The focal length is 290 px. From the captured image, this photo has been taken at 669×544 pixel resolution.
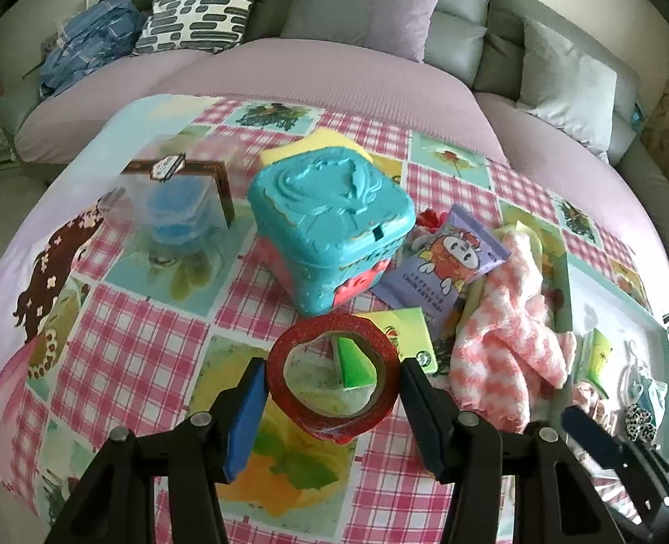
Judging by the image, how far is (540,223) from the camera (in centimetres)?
30.9

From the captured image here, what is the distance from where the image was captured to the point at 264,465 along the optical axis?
0.14 meters

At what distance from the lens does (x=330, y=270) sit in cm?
13.9

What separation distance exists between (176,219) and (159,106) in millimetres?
343

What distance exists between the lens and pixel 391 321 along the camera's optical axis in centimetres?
18.3

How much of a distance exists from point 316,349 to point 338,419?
0.09m

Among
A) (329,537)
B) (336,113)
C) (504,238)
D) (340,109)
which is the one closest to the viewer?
(329,537)

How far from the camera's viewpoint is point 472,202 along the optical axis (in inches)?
11.91

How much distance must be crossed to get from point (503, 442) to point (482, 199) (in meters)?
0.31

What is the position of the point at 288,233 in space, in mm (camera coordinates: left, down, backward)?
(22, -19, -136)

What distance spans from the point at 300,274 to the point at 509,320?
0.14m

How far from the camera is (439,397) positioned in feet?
0.28

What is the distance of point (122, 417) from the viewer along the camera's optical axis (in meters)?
0.14

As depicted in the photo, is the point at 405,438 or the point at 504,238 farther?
the point at 504,238

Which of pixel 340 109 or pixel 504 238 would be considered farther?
pixel 340 109

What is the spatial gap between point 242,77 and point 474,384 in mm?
596

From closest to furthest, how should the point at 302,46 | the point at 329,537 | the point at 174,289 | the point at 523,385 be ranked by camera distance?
the point at 329,537, the point at 523,385, the point at 174,289, the point at 302,46

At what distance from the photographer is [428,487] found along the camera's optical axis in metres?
0.14

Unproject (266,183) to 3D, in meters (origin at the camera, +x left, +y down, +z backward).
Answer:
(0.037, -0.049, -0.150)

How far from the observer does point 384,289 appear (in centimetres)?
22.1

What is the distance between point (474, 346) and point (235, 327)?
168 mm

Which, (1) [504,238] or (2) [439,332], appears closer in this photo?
(2) [439,332]

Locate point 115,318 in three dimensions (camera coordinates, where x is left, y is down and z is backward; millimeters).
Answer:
(175, 34, -178)
